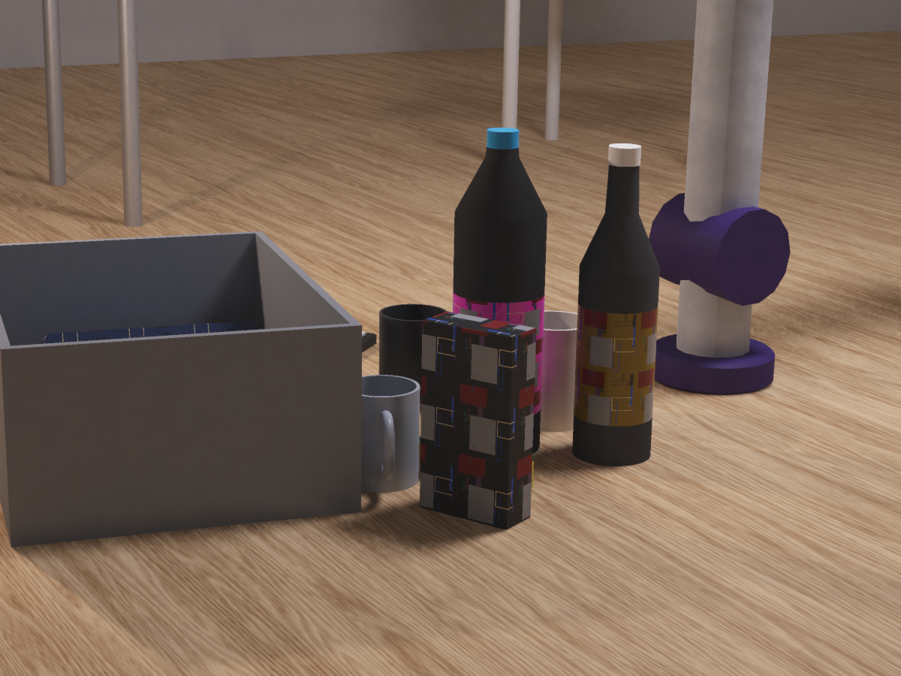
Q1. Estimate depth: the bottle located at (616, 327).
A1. 5.4 feet

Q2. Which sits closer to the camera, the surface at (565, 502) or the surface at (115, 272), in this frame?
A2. The surface at (565, 502)

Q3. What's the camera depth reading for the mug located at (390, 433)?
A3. 5.1 feet

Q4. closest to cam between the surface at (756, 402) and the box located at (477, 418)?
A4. The box located at (477, 418)

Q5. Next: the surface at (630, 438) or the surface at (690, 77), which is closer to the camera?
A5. The surface at (630, 438)

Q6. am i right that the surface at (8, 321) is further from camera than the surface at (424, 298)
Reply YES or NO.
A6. NO

